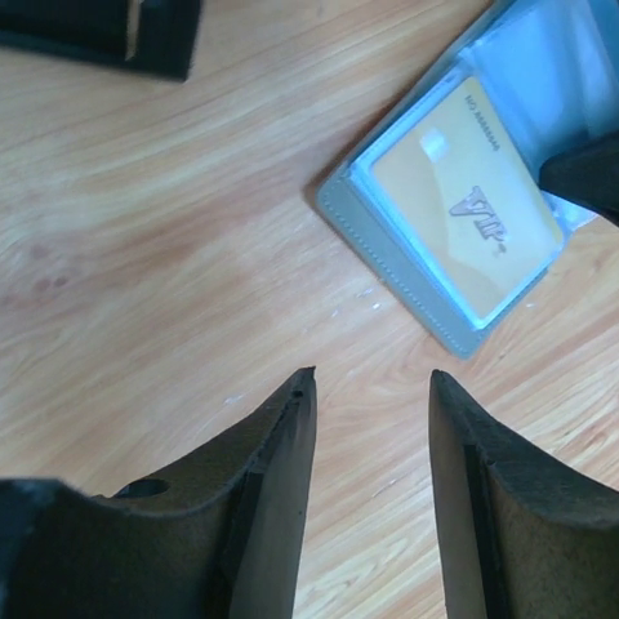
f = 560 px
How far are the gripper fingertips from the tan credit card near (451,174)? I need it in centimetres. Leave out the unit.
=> 10.2
